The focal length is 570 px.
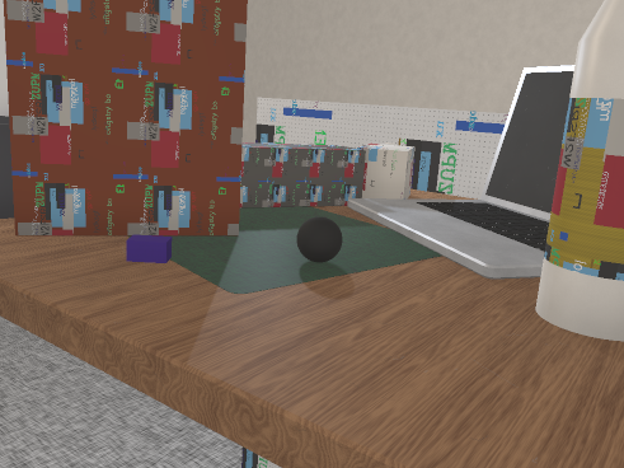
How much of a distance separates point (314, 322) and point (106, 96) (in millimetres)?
297

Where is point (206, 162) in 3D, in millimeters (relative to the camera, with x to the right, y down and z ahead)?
(-101, -69, 543)

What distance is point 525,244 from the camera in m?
0.564

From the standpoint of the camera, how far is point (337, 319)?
367 millimetres

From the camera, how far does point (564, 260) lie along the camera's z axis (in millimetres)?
373

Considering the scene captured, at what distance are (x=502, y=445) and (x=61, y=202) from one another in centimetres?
43.2

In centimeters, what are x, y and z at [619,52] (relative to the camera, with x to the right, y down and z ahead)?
(18.2, -10.7, 33.4)

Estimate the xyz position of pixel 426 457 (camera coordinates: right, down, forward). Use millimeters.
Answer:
(46, 90, 228)

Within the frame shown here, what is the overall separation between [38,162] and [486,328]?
40.2 centimetres

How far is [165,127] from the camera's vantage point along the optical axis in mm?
526

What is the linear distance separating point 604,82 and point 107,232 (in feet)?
1.401

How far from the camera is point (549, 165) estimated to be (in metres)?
0.726

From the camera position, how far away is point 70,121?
0.504m

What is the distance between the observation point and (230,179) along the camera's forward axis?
0.554 meters

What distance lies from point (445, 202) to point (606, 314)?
433 mm

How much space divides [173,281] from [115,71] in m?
0.211

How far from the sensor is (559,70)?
74.6 cm

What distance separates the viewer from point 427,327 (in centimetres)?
36.4
